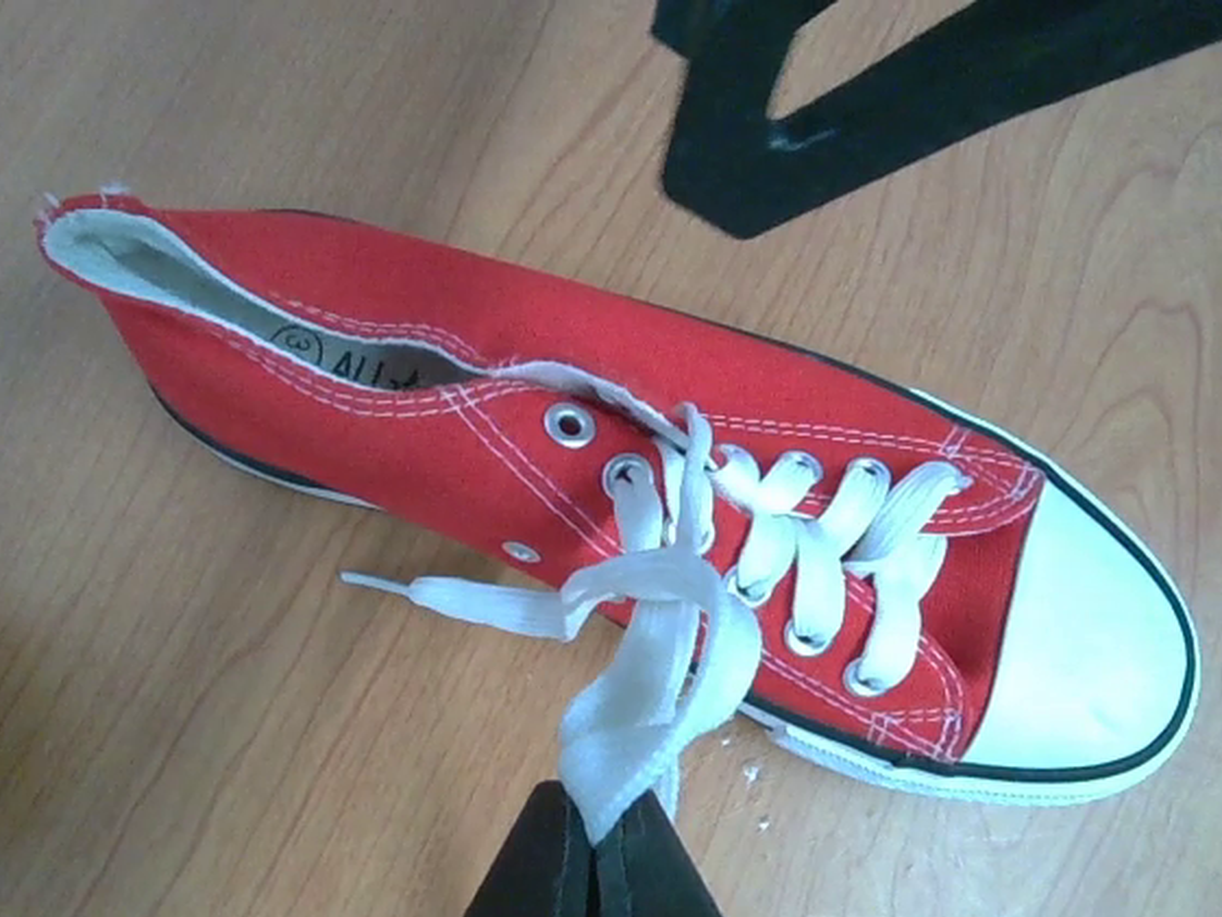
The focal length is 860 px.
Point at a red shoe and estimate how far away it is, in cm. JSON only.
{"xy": [976, 637], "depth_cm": 17.5}
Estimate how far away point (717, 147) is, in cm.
10.2
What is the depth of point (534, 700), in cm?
21.0
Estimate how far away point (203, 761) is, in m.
0.203
